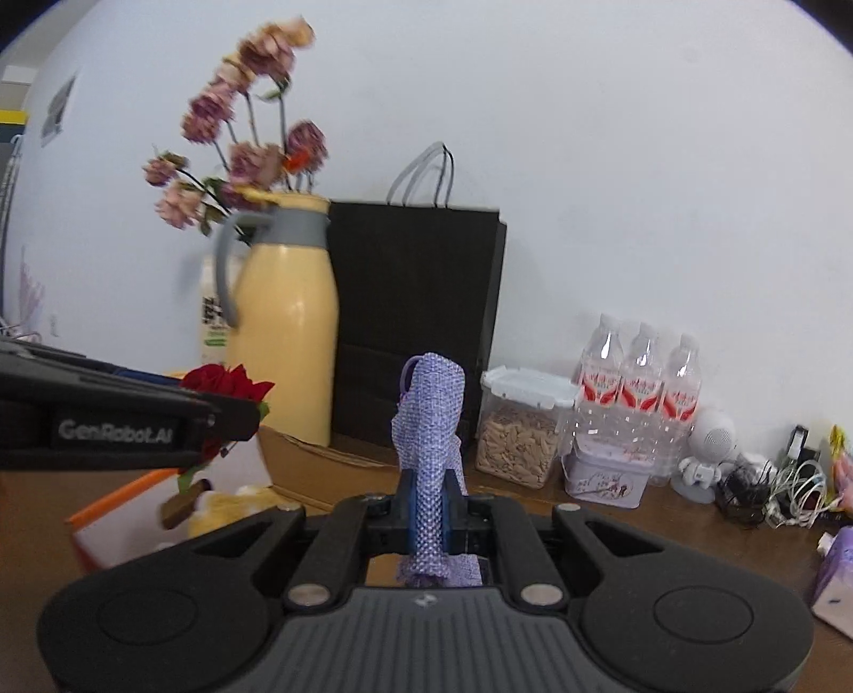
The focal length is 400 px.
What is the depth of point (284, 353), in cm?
42.1
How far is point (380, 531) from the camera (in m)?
0.092
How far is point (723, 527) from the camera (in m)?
0.408
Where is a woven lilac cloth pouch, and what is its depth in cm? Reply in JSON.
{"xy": [425, 424], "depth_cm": 14.3}
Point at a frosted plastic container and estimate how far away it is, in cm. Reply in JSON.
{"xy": [525, 412], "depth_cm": 46.8}
